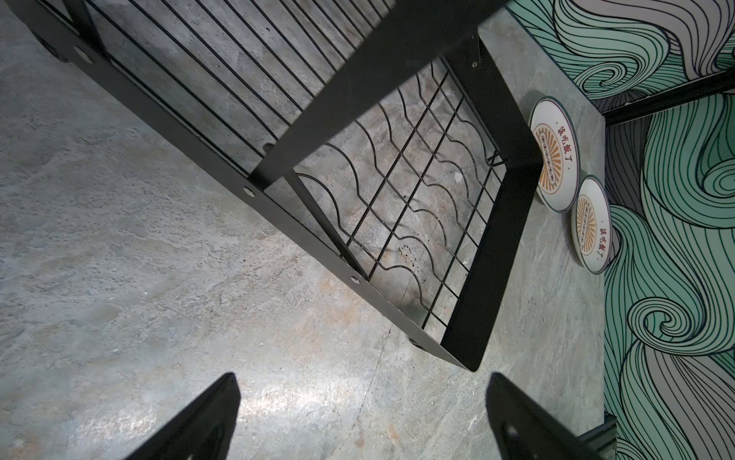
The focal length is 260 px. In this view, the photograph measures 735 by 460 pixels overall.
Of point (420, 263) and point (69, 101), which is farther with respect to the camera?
point (420, 263)

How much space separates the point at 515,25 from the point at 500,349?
51.9 centimetres

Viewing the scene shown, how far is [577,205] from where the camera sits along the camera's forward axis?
544 mm

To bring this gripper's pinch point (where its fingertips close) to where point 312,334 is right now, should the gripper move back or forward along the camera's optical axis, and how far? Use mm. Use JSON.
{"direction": "forward", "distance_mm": 146}

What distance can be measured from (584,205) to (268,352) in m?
0.69

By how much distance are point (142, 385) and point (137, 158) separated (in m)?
0.15

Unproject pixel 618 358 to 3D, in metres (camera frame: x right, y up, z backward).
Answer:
(0.638, -0.283, -0.641)

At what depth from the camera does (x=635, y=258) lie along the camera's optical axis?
0.64 metres

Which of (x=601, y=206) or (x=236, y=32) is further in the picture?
(x=601, y=206)

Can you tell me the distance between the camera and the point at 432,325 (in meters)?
0.32

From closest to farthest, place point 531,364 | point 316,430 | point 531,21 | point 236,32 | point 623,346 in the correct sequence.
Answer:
point 236,32
point 316,430
point 531,364
point 531,21
point 623,346

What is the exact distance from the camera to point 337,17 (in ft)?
0.84

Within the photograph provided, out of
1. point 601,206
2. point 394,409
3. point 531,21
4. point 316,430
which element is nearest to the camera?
point 316,430

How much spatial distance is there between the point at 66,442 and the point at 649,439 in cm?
98.5

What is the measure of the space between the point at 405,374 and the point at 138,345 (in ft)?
0.81

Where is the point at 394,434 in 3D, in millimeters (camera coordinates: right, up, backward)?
(35, -204, -284)

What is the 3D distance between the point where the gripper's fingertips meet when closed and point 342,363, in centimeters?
17.5

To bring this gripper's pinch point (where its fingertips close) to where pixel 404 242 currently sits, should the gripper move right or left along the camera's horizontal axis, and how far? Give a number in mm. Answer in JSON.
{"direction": "right", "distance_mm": 49}

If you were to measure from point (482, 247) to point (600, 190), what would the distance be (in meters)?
0.48

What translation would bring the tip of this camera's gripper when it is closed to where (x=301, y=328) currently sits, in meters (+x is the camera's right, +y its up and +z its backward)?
(-0.054, -0.028, -0.141)

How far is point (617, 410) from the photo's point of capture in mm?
628

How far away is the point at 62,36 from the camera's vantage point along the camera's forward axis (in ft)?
0.39

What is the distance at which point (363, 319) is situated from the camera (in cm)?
26.9

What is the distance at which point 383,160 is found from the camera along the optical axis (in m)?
0.28

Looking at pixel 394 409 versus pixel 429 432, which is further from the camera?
pixel 429 432

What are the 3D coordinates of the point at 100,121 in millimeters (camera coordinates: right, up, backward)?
(-173, 71, -170)

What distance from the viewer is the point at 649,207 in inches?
24.91
